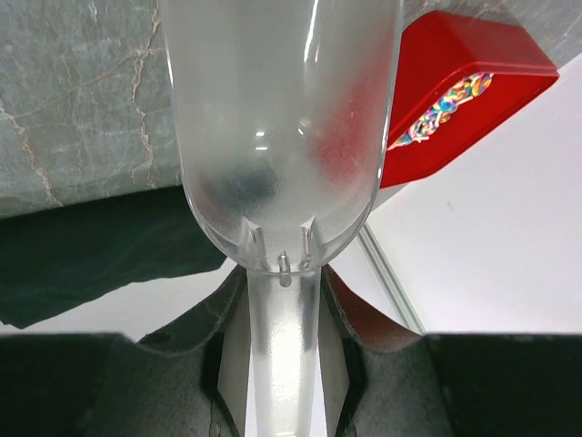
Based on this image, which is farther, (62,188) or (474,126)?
(474,126)

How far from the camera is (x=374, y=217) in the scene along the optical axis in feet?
2.711

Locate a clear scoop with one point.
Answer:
(283,137)

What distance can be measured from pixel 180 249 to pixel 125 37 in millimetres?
262

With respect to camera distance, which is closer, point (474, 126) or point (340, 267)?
point (474, 126)

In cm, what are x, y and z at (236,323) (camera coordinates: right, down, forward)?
(-1.2, 2.4, 8.3)

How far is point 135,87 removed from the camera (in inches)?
8.28

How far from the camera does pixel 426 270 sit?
2.439 feet

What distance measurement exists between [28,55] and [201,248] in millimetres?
291

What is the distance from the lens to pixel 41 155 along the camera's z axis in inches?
8.87

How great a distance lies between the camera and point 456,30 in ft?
0.859

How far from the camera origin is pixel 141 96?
218mm

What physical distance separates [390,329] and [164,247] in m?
0.340

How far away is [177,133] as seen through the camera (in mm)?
243

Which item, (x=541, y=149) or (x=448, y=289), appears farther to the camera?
(x=448, y=289)

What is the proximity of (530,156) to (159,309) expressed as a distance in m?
0.628

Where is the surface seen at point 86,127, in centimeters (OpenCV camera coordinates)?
(-12.7, -5.7, 22.1)

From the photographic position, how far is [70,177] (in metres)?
0.258
